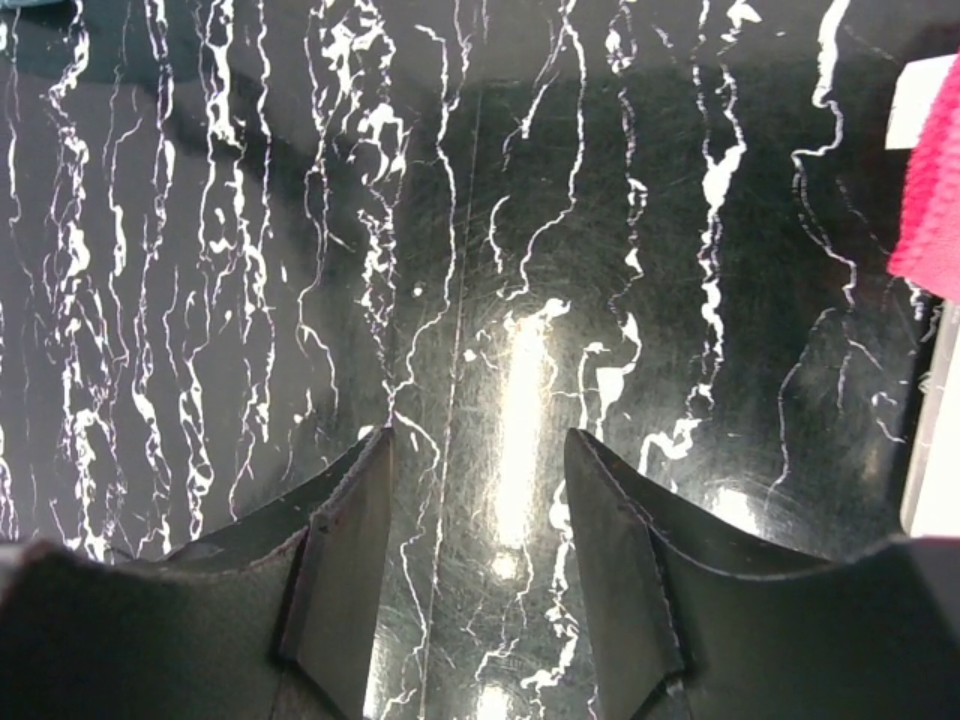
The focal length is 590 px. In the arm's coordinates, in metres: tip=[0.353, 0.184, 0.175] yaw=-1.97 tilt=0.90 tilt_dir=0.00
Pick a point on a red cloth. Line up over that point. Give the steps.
Red cloth: pixel (924, 258)
Spot straight below the gripper: (625, 385)
Gap right in the picture: about 0.102 m
Gap up in the picture: about 0.046 m
Picture right, in the arm's axes = (cos(yaw), sin(yaw)) = (cos(-1.97), sin(-1.97)) = (-0.389, -0.921)
Picture up, in the arm's axes = (-sin(yaw), cos(yaw)) = (0.921, -0.389)
Move = gap right * picture right + gap up * picture up = 0.102 * (-0.389, -0.921) + 0.046 * (0.921, -0.389) = (0.003, -0.112) m
New position = tip + move = (0.353, 0.184) + (0.003, -0.112) = (0.356, 0.072) m
Distance to move = sqrt(0.003^2 + (-0.112)^2) = 0.112 m
Already lined up (within 0.02 m)? 0.112 >= 0.02, so no
